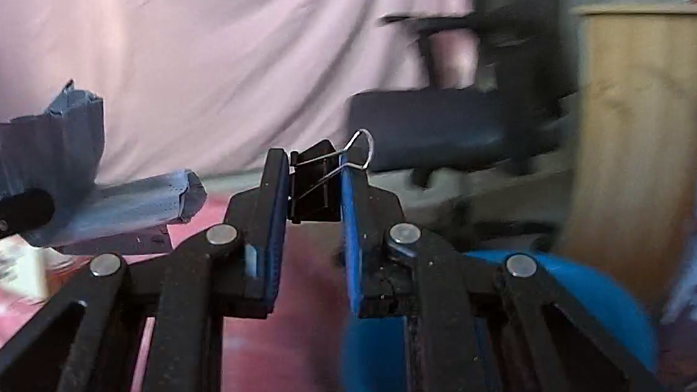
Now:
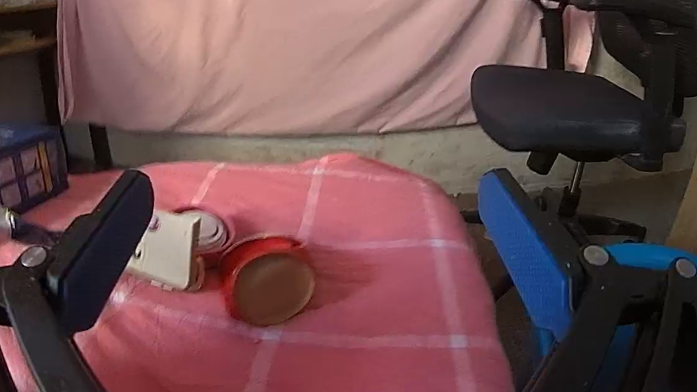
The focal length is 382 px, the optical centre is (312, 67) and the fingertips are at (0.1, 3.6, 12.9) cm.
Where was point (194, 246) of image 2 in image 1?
[47, 270]
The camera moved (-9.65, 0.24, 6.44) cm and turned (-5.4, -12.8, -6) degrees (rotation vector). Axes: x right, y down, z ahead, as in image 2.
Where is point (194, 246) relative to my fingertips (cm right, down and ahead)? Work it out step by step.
Same point in image 1: (47, 270)
Lens distortion: too large to triangulate
Depth by eye ~ 21.8 cm
Right of the camera ~ -7.6 cm
Down from the camera ~ 11.6 cm
From the fingertips = (right, down, depth) - fingertips = (-7.6, 11.6, 21.8) - (0.1, 3.6, 12.9) = (-7.7, 8.0, 8.9) cm
Would the fingertips close on that exact spot? no
